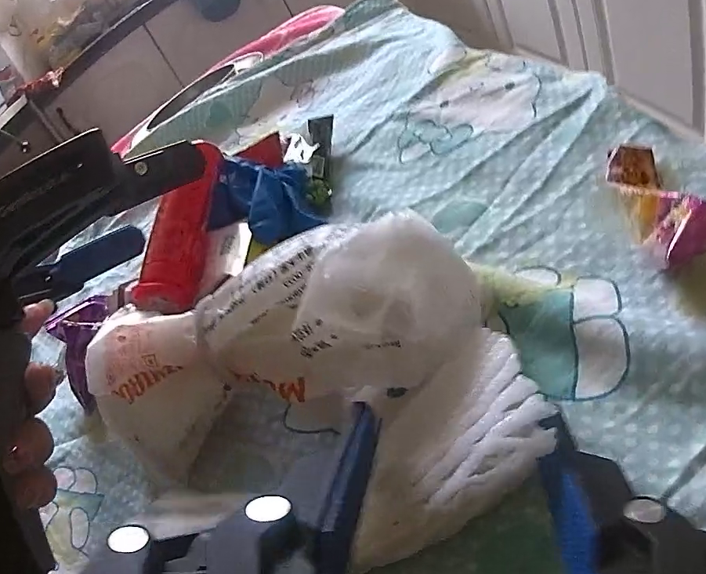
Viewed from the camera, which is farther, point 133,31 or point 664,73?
point 133,31

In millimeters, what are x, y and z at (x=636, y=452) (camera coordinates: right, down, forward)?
(79, 48, 114)

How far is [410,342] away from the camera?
0.427 ft

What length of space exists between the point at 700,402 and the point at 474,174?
0.499ft

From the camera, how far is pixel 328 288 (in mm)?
128

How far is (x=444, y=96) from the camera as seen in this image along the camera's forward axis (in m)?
0.283

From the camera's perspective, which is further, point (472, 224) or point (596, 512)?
point (472, 224)

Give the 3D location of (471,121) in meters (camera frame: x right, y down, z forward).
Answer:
(0.065, -0.095, 0.258)

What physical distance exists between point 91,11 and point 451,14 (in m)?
1.384

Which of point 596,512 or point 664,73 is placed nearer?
point 596,512

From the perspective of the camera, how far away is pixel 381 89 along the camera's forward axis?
12.95 inches

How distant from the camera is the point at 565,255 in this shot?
6.87 inches

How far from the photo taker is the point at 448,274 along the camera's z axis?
0.141 metres

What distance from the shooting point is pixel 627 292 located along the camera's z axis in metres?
0.150

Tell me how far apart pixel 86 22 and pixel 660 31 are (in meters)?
1.877

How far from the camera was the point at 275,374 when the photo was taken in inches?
5.98

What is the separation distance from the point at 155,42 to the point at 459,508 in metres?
1.593

